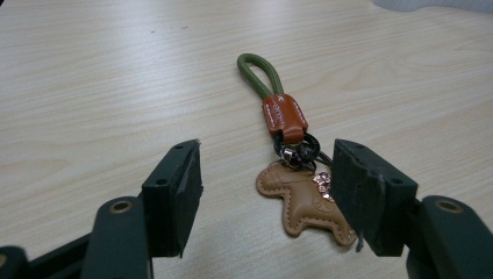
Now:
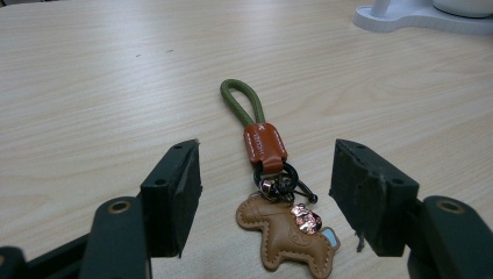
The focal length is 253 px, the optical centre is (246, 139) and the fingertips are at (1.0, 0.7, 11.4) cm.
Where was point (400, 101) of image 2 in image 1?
[424, 78]
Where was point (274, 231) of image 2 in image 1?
[297, 199]
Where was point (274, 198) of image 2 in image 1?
[296, 166]
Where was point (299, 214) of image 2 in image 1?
[321, 182]
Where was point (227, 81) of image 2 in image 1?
[244, 56]
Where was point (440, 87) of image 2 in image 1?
[466, 65]
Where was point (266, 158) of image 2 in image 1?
[286, 128]
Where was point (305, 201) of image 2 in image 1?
[327, 170]
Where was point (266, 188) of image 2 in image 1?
[288, 156]
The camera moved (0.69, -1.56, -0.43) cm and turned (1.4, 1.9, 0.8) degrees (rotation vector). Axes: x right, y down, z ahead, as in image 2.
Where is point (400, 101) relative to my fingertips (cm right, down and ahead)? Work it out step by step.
Match in image 1: (424, 78)
Lens distortion: small
With the camera's turn undone = (424, 78) rotated by (-1.4, -1.9, -0.8) degrees = (410, 83)
Disparity in y = 83 − 101 = -18 px
Pixels from centre = 83 − 139 = -56 px
Depth = (focal length × move down − pixels from centre × move ahead) / disparity = (253 × (-1.56) − (-56) × (-0.43)) / (-18) = (-394.68 − 24.08) / (-18) = -418.76 / (-18) = 23.3 cm
Right of the camera = (x − centre x) × depth / focal length = (400 − 246) × 23.3 / 253 = 14.2 cm
Down from the camera = (y − centre y) × depth / focal length = (101 − 139) × 23.3 / 253 = -3.5 cm
From the fingertips = (right, down, depth) − fingertips = (14.2, -3.5, 23.3) − (1.0, 0.7, 11.4) = (13.2, -4.2, 11.9) cm
Between the fingers? no
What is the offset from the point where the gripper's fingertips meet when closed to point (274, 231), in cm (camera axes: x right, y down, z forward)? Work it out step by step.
Match in image 1: (297, 199)
Lens distortion: small
With the camera's turn undone = (297, 199) rotated by (-1.4, -1.9, -0.8) degrees = (289, 205)
Disparity in y = 205 − 231 = -26 px
Pixels from centre = 205 − 139 = 66 px
Depth = (focal length × move down − pixels from centre × move ahead) / disparity = (253 × (-1.56) − 66 × (-0.43)) / (-26) = (-394.68 − (-28.38)) / (-26) = -366.3 / (-26) = 14.1 cm
Right of the camera = (x − centre x) × depth / focal length = (274 − 246) × 14.1 / 253 = 1.6 cm
Down from the camera = (y − centre y) × depth / focal length = (231 − 139) × 14.1 / 253 = 5.1 cm
From the fingertips = (right, down, depth) − fingertips = (1.6, 5.1, 14.1) − (1.0, 0.7, 11.4) = (0.6, 4.4, 2.7) cm
Between the fingers? no
